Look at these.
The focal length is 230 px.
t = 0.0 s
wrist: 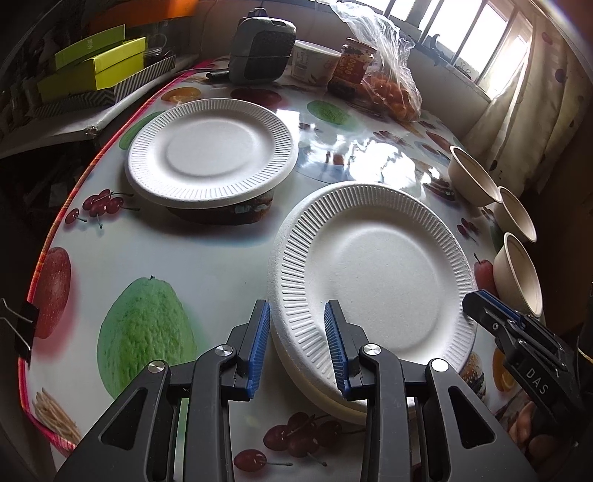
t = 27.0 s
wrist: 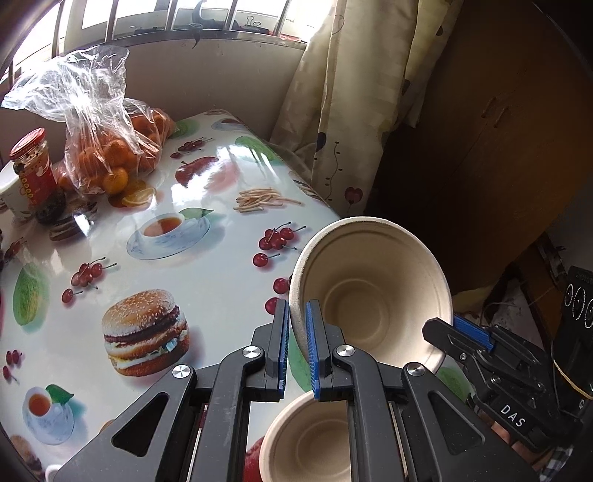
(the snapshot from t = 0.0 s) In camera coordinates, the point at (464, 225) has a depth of 26 cm.
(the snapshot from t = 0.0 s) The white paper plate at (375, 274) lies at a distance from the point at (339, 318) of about 7 cm.
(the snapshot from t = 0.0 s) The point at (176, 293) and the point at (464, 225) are 35 cm apart.
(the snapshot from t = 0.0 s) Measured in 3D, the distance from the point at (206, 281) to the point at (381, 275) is 12 cm.
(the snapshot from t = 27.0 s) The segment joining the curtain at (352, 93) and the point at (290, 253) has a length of 34 cm.
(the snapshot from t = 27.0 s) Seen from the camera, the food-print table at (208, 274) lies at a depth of 23 cm.
